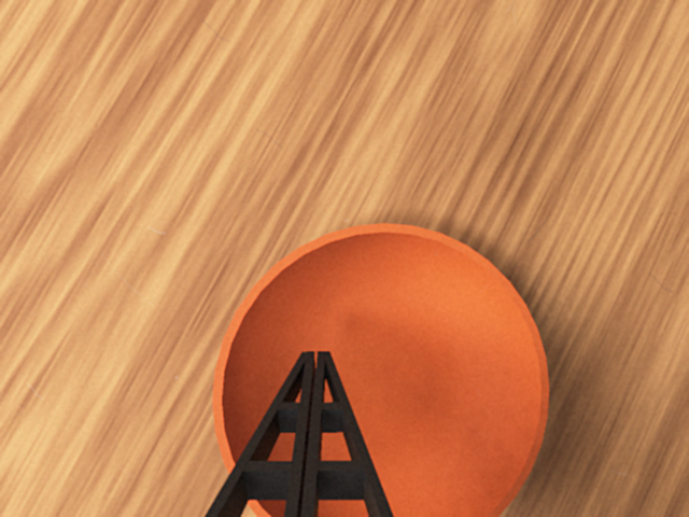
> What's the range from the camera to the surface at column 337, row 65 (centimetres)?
Roughly 17.8 centimetres from the viewpoint.
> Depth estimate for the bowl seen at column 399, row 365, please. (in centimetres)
Estimated at 17.2 centimetres.
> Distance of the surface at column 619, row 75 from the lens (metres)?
I'd say 0.191 metres.
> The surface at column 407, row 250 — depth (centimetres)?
Roughly 16.0 centimetres.
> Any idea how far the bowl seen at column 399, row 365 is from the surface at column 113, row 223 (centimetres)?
Best guess: 12.7 centimetres.
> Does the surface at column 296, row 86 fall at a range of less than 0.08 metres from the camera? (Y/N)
N
